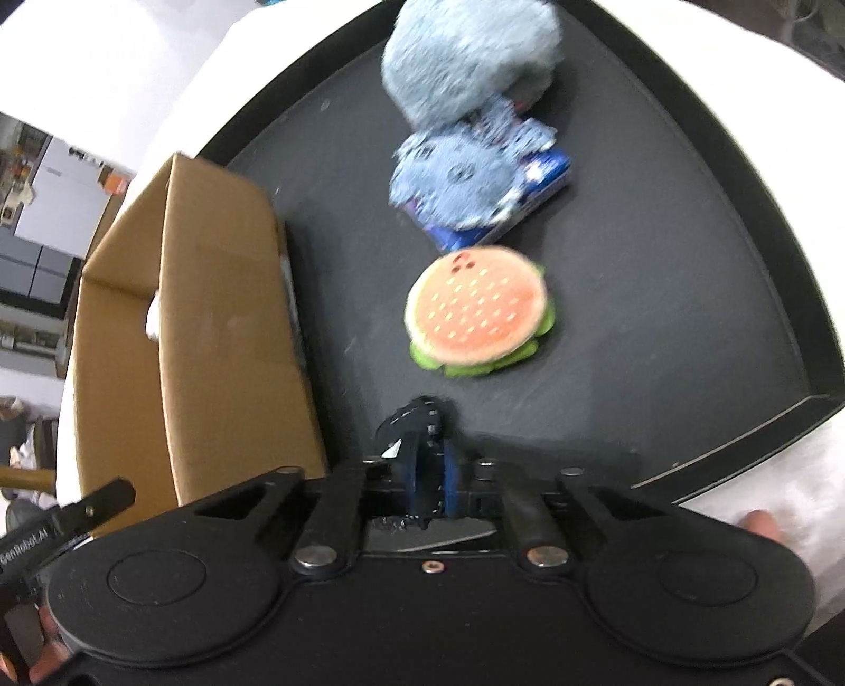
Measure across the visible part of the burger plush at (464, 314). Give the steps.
True size ≈ 5.9 cm
Edge pixels: (407, 332), (546, 289)
Apparent size = √((546 − 407)² + (332 − 289)²) = 145 px
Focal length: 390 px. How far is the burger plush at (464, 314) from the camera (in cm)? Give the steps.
Depth = focal length × true size ÷ apparent size = 390 × 5.9 ÷ 145 = 15.9 cm
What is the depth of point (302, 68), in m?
0.242
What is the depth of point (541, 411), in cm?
16.1
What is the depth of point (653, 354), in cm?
14.5
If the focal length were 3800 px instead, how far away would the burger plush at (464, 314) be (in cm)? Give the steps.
Depth = focal length × true size ÷ apparent size = 3800 × 5.9 ÷ 145 = 154.6 cm
